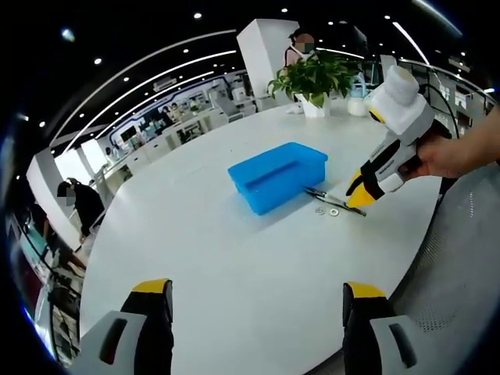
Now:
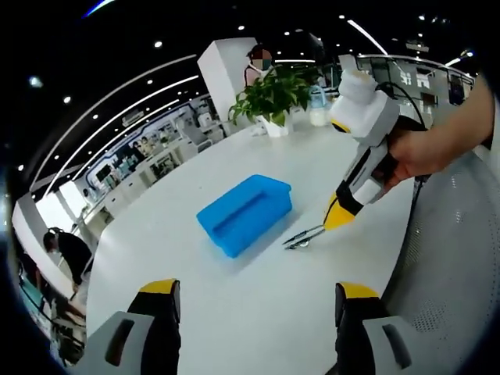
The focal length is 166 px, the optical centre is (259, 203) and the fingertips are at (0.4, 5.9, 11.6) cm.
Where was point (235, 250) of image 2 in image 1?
[263, 208]
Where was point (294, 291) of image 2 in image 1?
[318, 257]
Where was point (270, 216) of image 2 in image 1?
[301, 183]
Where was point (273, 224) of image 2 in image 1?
[303, 191]
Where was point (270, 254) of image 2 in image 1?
[298, 217]
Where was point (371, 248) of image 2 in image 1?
[394, 233]
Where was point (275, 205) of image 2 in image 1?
[307, 174]
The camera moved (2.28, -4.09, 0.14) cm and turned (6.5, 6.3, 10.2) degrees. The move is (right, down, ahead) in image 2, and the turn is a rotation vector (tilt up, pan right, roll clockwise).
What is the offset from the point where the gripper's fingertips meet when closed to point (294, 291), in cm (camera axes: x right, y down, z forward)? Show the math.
In image 1: (318, 257)
Lens distortion: too large to triangulate
Estimated depth: about 20.4 cm
Right of the camera: about 4.8 cm
Down from the camera: about 12.3 cm
Offset = (right, down, depth) - fingertips = (4.8, 12.3, 20.4) - (0.4, 5.9, 11.6) = (4.4, 6.4, 8.8) cm
Between the fingers? no
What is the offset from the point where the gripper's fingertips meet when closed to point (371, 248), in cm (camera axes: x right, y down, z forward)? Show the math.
In image 1: (394, 233)
Lens distortion: too large to triangulate
Estimated depth: about 20.6 cm
Right of the camera: about 17.3 cm
Down from the camera: about 7.0 cm
Offset = (right, down, depth) - fingertips = (17.3, 7.0, 20.6) - (0.4, 5.9, 11.6) = (16.9, 1.1, 9.0) cm
Between the fingers? no
